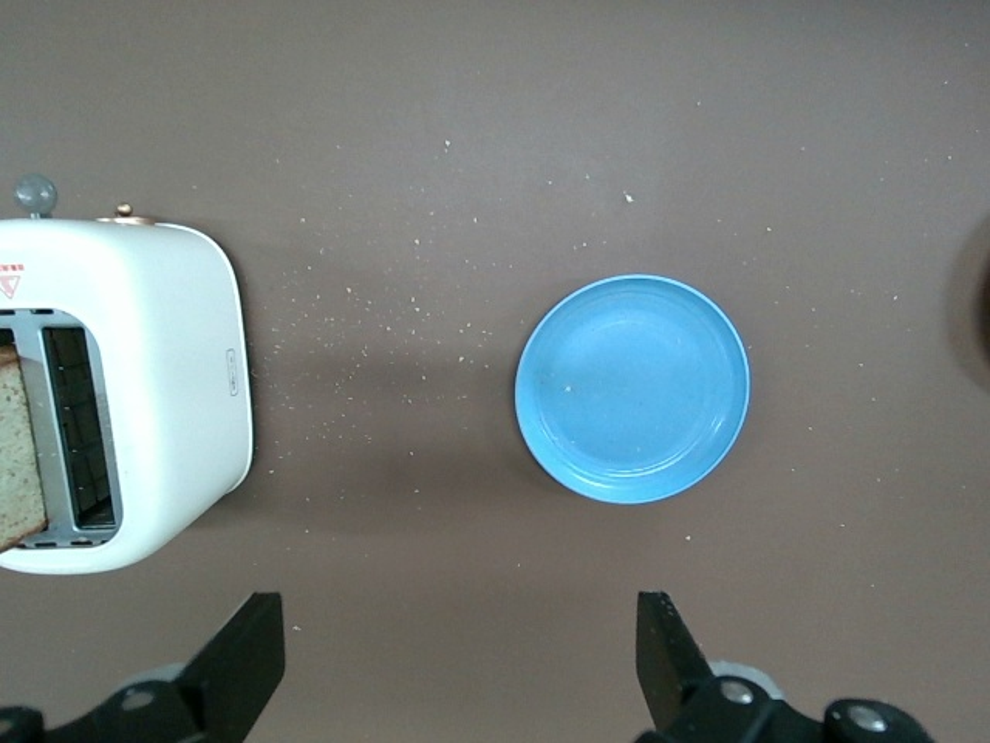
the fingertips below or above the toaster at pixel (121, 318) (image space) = Below.
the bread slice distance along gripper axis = 186mm.
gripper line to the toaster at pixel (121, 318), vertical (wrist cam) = 81mm up.
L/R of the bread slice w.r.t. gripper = Left.
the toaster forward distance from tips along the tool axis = 190mm.
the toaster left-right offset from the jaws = 212mm to the left.
